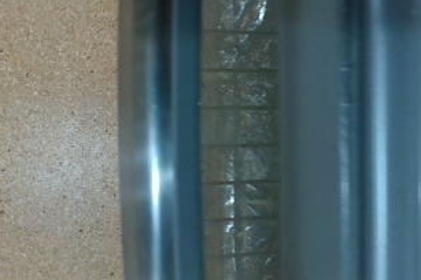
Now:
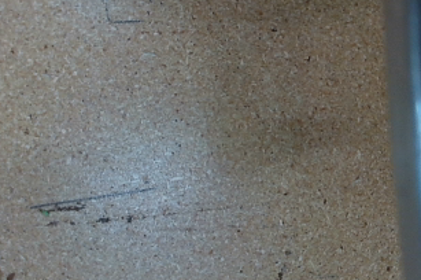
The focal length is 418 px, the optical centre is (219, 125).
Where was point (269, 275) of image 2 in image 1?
out of view
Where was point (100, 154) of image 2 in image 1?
out of view
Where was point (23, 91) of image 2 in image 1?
out of view
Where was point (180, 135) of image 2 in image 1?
out of view
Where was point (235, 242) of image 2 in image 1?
out of view
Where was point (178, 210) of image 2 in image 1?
out of view
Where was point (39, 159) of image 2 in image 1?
out of view
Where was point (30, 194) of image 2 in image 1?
out of view
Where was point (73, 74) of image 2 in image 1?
out of view
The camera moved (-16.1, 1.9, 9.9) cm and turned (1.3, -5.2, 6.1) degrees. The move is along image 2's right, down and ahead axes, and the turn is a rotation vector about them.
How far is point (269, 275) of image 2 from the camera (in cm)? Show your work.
Match in image 1: out of view, so can't triangulate
Depth ≈ 22.4 cm
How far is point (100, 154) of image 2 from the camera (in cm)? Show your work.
Match in image 1: out of view, so can't triangulate
Depth ≈ 21.0 cm
